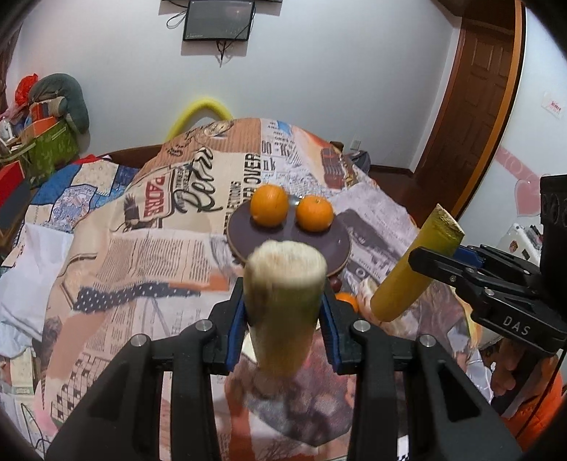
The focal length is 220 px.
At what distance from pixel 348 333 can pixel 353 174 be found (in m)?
0.58

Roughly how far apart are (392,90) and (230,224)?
192.6 cm

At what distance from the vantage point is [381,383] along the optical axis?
4.9 cm

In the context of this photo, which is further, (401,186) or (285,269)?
(401,186)

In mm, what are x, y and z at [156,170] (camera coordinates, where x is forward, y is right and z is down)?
(532, -351, -163)

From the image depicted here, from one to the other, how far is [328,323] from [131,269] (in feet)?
0.94

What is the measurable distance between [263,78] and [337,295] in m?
1.45

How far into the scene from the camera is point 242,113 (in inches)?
53.36

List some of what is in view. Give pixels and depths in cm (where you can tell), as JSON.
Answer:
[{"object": "wooden door", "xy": [472, 100]}, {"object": "dark round plate", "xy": [247, 235], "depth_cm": 33.7}, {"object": "newspaper-print cloth", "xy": [156, 229], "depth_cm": 30.4}]

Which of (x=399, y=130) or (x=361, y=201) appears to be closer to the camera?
(x=361, y=201)

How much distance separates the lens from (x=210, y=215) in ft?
1.19

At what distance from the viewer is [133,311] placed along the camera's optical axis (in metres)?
0.20

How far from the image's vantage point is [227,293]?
0.848 ft

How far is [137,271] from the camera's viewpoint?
0.25 m

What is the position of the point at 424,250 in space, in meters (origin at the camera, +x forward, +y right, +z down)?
(0.133, 0.098, 0.014)

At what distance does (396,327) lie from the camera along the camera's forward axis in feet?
0.82

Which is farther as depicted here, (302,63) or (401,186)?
(401,186)

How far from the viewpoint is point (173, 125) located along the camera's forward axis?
1242 mm
